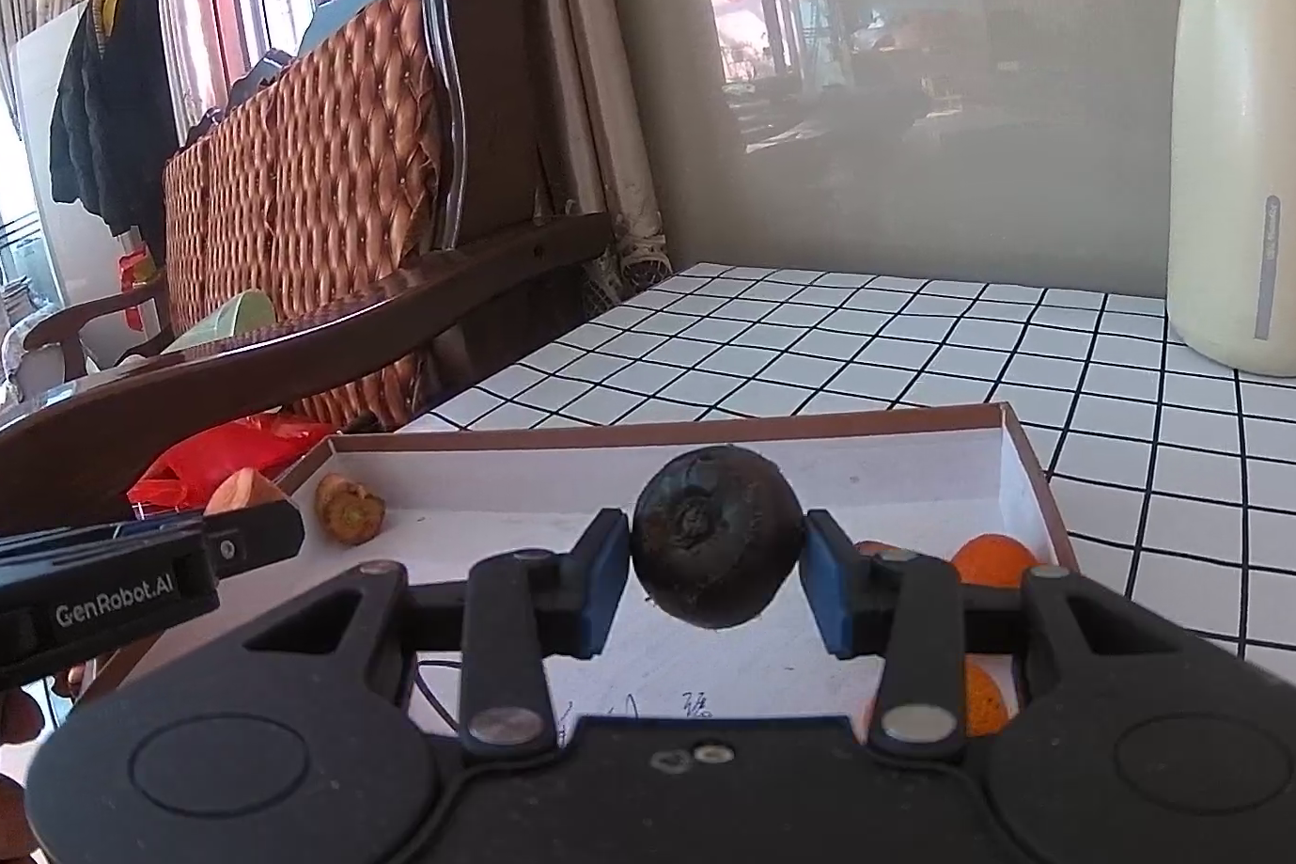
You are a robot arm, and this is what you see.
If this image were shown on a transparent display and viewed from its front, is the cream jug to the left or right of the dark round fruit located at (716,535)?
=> right
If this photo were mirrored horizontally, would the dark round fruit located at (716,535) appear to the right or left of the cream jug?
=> right
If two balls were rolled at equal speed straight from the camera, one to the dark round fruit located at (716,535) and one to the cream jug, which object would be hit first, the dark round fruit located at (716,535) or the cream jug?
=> the dark round fruit
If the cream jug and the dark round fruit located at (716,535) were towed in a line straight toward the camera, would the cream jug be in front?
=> no
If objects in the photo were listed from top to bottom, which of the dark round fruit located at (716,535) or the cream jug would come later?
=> the dark round fruit
